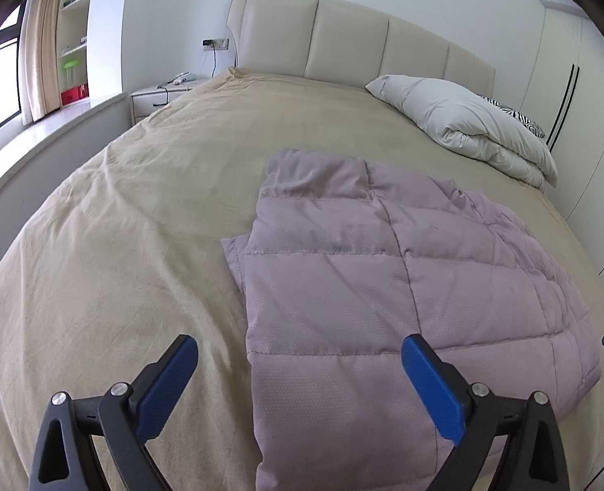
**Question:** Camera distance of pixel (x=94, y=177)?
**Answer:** 12.1 inches.

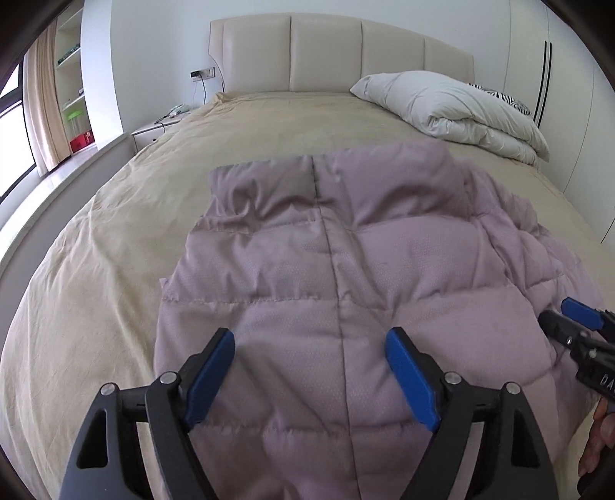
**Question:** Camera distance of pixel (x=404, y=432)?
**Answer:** 3.1 inches.

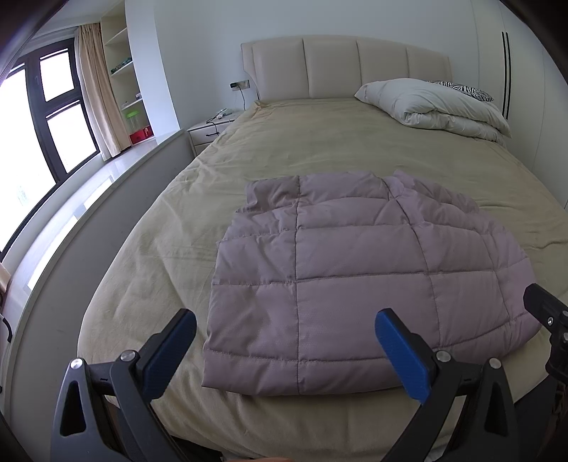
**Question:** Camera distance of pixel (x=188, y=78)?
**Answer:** 56.6 inches.

